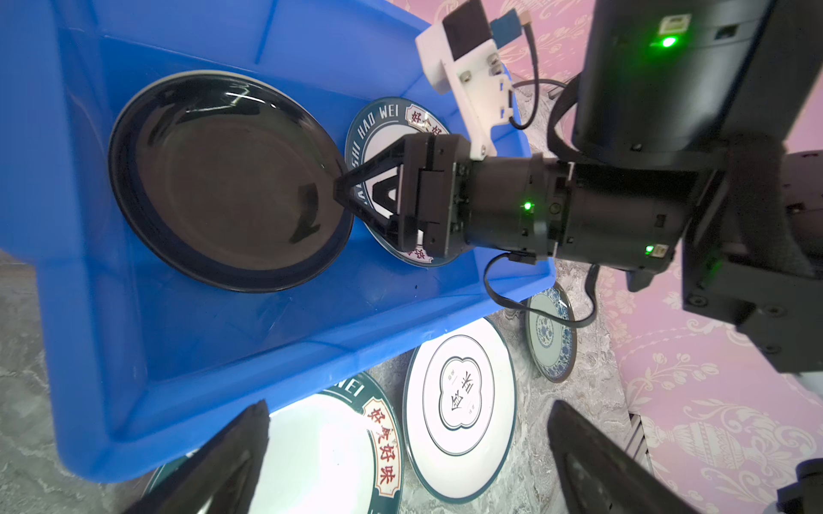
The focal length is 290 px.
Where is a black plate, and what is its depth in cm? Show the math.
Location: (222, 182)
Edge pixels: (197, 279), (265, 85)
Size in the image = sqrt((265 - 197)^2 + (279 - 85)^2) = 206 px
Actual size: about 14.5 cm
Distance from the camera = focal length * actual size / size in the image = 290 * 14.5 / 206 = 20.4 cm
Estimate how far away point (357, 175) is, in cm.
20.6
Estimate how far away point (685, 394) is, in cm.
59.9
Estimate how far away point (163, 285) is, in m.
0.185
